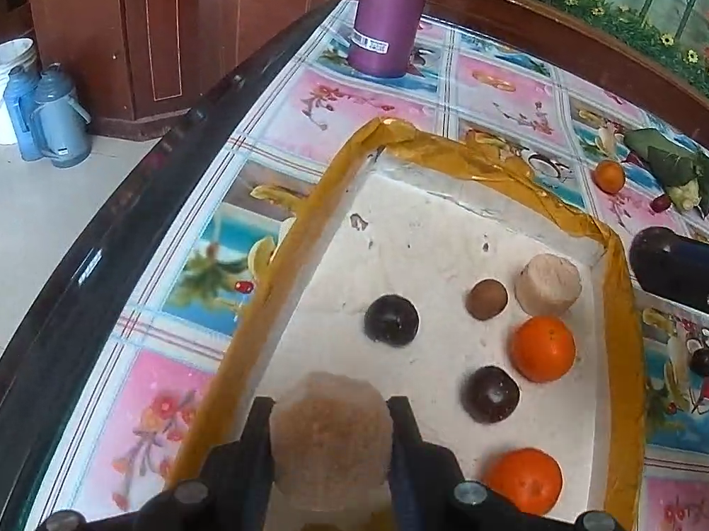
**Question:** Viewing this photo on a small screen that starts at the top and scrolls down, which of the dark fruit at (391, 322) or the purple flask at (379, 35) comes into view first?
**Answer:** The purple flask

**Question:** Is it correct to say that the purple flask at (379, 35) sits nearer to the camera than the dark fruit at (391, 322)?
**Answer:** No

